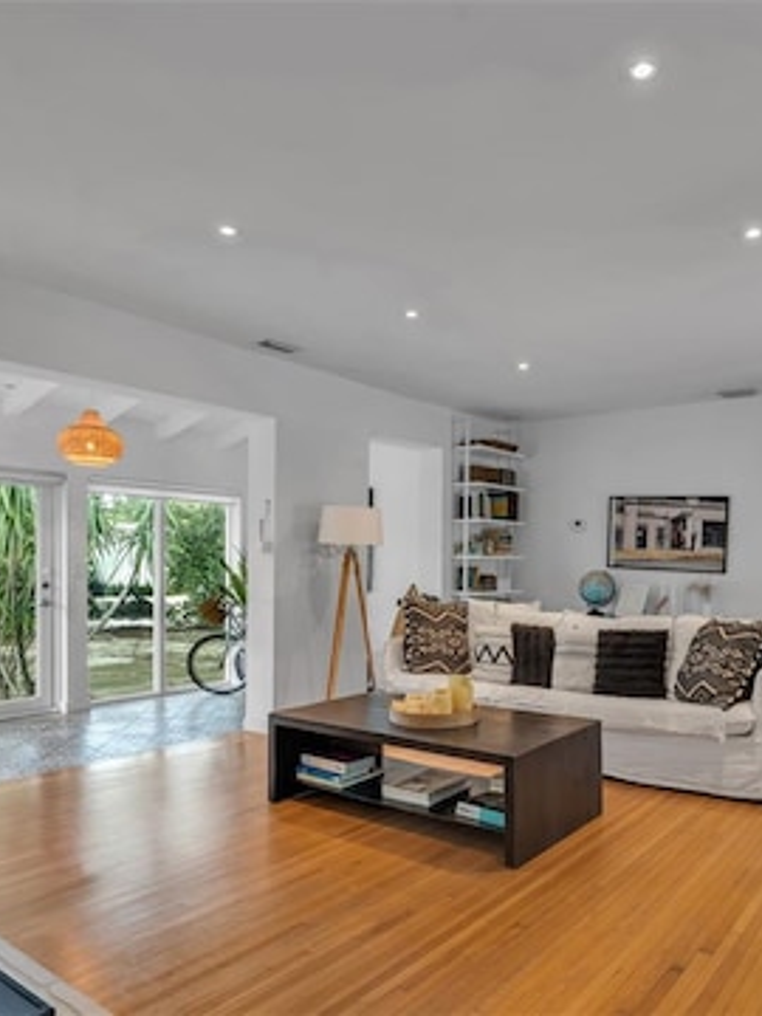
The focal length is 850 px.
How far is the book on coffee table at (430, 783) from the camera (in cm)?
372.6
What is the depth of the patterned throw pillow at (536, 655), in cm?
480.9
